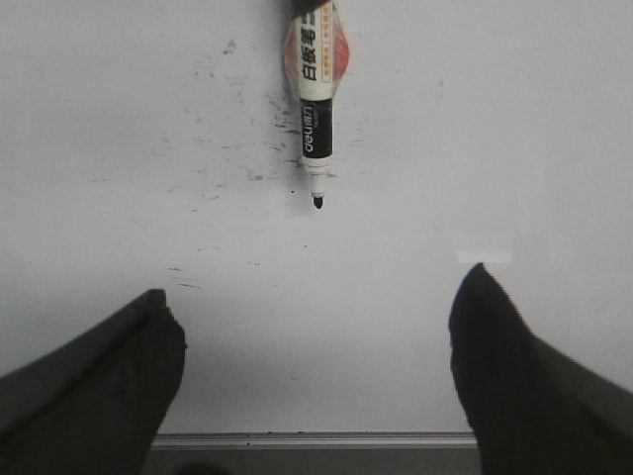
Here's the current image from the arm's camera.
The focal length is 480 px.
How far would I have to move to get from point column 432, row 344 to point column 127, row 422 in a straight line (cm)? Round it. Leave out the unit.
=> 26
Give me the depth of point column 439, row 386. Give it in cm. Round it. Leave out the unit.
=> 34
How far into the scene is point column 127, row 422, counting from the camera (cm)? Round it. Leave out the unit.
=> 8
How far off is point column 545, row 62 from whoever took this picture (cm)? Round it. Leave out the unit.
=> 23
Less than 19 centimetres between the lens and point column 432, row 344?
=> no
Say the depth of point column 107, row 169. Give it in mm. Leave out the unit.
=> 258
